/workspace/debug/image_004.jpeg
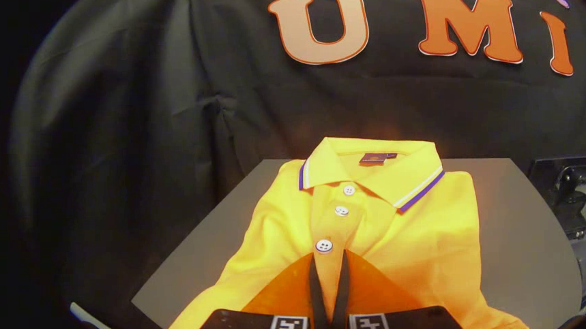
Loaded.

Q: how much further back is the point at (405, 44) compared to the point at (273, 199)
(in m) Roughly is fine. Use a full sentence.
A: The difference in camera distance, the point at (405, 44) minus the point at (273, 199), is 0.29 m.
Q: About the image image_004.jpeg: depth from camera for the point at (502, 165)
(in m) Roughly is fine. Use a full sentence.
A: From the lens, the point at (502, 165) is about 0.23 m away.
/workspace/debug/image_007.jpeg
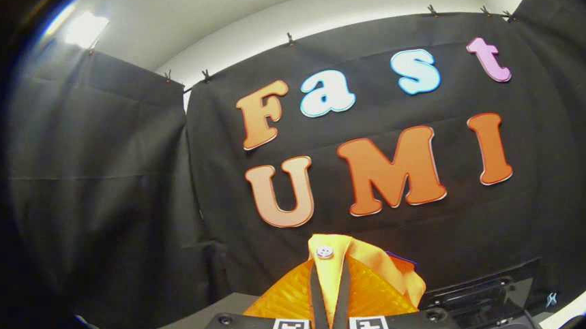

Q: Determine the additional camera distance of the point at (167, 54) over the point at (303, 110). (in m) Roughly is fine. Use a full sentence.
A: The depth gap between the point at (303, 110) and the farther point at (167, 54) is 1.04 m.
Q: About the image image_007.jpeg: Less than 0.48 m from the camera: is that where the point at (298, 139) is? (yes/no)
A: No
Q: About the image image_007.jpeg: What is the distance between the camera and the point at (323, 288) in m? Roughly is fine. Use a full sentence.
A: From where the picture was taken, the point at (323, 288) is about 0.10 m away.
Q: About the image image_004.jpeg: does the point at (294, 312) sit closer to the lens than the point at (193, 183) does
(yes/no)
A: Yes
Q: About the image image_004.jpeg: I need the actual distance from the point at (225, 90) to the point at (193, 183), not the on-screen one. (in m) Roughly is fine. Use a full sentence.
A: The point at (225, 90) and the point at (193, 183) are 0.40 m apart.
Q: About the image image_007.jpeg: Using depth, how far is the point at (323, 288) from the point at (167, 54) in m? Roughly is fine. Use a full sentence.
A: The 3D distance between the point at (323, 288) and the point at (167, 54) comes to 2.93 m.
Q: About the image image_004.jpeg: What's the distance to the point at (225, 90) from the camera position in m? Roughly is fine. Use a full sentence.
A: From the lens, the point at (225, 90) is about 0.76 m away.
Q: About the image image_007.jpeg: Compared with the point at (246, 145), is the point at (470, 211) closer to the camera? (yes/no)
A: Yes
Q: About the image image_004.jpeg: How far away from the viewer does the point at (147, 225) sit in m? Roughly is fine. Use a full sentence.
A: The range from the camera to the point at (147, 225) is 0.65 m.
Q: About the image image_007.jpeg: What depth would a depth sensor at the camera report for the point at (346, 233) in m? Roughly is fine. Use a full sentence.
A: The distance between the lens and the point at (346, 233) is 0.86 m.
